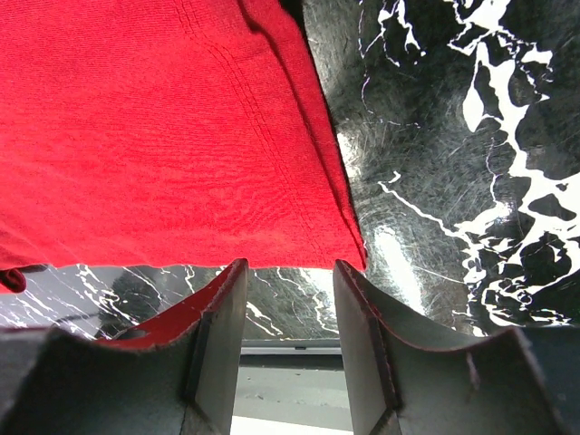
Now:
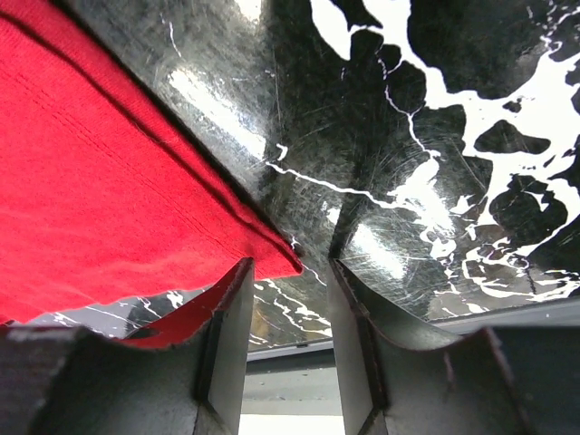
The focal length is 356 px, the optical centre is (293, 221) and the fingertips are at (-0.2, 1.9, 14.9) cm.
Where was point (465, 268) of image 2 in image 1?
[484, 295]
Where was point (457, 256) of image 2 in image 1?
[482, 284]
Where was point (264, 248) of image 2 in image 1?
[347, 242]
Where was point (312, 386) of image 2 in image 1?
[297, 388]
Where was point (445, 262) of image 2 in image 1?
[471, 287]
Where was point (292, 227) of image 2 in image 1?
[369, 235]
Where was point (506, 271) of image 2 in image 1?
[513, 303]
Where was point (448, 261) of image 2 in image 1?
[474, 287]
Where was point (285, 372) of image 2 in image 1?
[278, 369]
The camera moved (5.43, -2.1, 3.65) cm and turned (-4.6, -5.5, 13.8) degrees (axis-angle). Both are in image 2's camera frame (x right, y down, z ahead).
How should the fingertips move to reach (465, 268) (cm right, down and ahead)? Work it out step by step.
In image 1: (484, 295)
Lens distortion: small
Without the rotation = (484, 295) rotated by (4.6, 5.5, -13.8) degrees = (538, 215)
Shift in x = 538 - 465 = 73 px
Pixels from centre = 538 - 293 = 245 px
Depth = (focal length · move right - pixels from centre · move ahead) / shift = (356 · 5.43 - 245 · 3.65) / 73 = (1933.08 - 894.25) / 73 = 1038.83 / 73 = 14.2 cm
Right of the camera = (x - centre x) · depth / focal length = (465 - 293) · 14.2 / 356 = 6.9 cm
Down from the camera = (y - centre y) · depth / focal length = (268 - 221) · 14.2 / 356 = 1.9 cm
Offset = (right, down, depth) - fingertips = (6.9, 1.9, 14.2) - (-0.2, 1.9, 14.9) = (7.1, 0.0, -0.7) cm
Between the fingers? no
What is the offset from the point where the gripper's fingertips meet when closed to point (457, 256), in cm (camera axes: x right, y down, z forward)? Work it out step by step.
In image 1: (482, 284)
Lens distortion: small
Without the rotation = (482, 284) rotated by (4.6, 5.5, -13.8) degrees = (534, 205)
Shift in x = 534 - 457 = 77 px
Pixels from centre = 534 - 293 = 241 px
Depth = (focal length · move right - pixels from centre · move ahead) / shift = (356 · 5.43 - 241 · 3.65) / 77 = (1933.08 - 879.65) / 77 = 1053.43 / 77 = 13.7 cm
Right of the camera = (x - centre x) · depth / focal length = (457 - 293) · 13.7 / 356 = 6.3 cm
Down from the camera = (y - centre y) · depth / focal length = (256 - 221) · 13.7 / 356 = 1.3 cm
Offset = (right, down, depth) - fingertips = (6.3, 1.3, 13.7) - (-0.2, 1.9, 14.9) = (6.5, -0.6, -1.2) cm
Between the fingers? no
